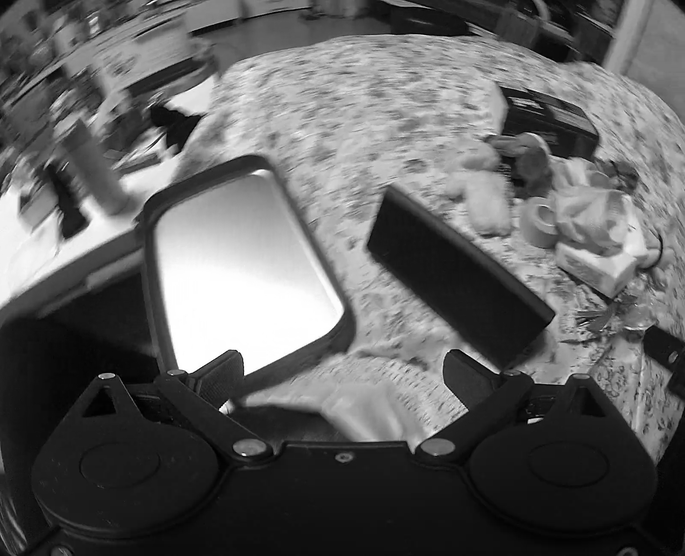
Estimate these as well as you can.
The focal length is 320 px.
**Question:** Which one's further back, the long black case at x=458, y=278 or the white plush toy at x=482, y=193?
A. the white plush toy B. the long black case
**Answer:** A.

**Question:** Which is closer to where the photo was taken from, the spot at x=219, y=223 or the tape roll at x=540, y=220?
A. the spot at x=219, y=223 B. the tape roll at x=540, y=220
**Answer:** B.

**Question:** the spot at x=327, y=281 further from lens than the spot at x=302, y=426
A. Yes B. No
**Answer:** A.

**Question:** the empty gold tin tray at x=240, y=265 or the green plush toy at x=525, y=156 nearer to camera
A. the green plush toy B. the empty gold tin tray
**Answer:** A.

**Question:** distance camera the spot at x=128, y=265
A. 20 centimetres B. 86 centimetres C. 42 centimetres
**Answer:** C.

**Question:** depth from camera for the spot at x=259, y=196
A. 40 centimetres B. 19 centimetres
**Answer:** A.

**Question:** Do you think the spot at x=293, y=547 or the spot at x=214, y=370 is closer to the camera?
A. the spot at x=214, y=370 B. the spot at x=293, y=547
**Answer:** B.

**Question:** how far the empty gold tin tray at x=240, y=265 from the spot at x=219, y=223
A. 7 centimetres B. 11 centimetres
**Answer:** A.

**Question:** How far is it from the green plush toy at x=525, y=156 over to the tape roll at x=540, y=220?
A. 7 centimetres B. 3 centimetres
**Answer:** A.

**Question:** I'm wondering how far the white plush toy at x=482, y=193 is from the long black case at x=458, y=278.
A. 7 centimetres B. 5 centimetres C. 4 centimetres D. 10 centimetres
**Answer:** D.

